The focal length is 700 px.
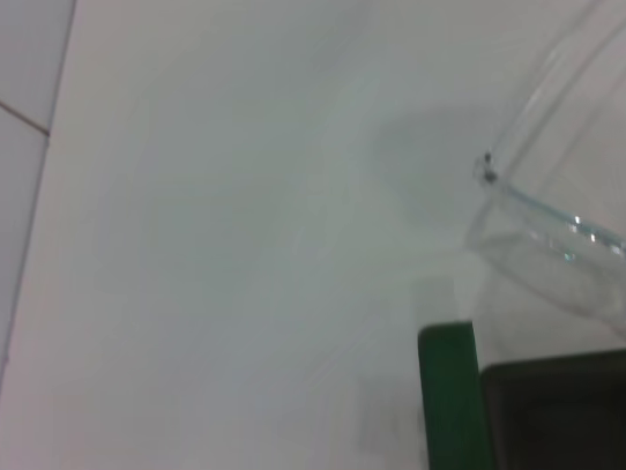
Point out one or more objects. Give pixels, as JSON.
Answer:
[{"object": "clear glasses", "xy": [567, 236]}]

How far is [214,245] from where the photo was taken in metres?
0.367

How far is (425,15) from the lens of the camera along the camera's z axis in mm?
357

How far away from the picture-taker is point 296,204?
353mm

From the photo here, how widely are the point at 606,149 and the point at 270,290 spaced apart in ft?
0.530

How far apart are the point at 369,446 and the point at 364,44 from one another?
0.660 ft

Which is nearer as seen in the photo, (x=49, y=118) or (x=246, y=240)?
(x=246, y=240)

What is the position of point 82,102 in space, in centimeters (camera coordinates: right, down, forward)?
(-14.9, -8.6, 45.3)

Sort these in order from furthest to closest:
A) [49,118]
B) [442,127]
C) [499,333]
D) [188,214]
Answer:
[49,118]
[188,214]
[442,127]
[499,333]

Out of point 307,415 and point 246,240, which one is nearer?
point 307,415

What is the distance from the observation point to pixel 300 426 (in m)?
0.312

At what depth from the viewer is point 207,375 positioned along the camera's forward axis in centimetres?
34.3

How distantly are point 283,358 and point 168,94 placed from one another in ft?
0.607

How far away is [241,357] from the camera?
1.107 feet

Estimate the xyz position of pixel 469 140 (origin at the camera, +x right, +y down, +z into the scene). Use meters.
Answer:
(0.071, -0.043, 0.322)

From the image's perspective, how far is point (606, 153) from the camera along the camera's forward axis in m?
0.292

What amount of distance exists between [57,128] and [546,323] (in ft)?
1.076

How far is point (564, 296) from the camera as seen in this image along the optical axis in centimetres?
28.0
